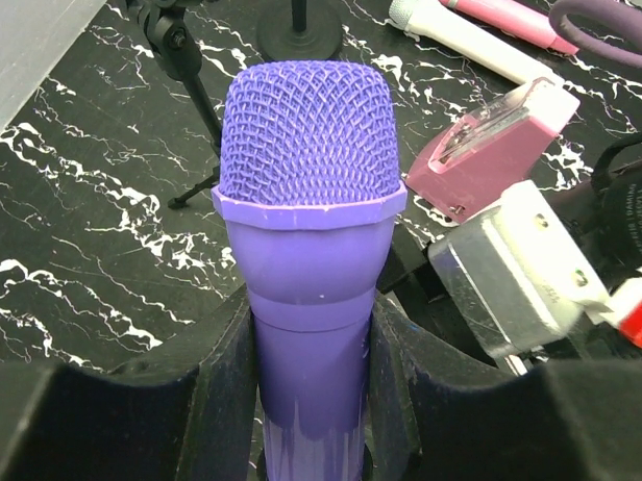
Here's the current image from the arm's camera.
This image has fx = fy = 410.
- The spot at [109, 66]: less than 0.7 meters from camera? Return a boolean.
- True
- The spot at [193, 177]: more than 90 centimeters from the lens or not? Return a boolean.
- False
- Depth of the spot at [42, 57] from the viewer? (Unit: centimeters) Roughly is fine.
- 49 centimeters.
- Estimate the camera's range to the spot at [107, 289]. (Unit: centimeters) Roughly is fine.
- 47 centimeters.
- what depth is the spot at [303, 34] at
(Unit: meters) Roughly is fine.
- 0.51 meters.
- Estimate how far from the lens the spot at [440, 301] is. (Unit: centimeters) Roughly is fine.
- 20 centimeters.
